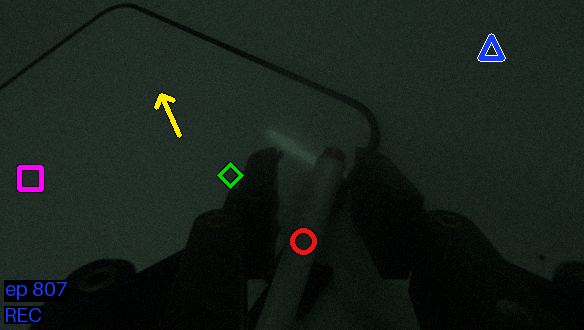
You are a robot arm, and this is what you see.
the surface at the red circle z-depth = 8.6 centimetres
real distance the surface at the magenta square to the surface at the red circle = 13.8 centimetres
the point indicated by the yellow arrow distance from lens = 15.4 centimetres
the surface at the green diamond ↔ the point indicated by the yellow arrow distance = 6.4 centimetres
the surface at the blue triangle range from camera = 14.2 centimetres
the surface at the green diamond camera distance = 12.5 centimetres
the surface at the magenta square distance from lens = 14.0 centimetres
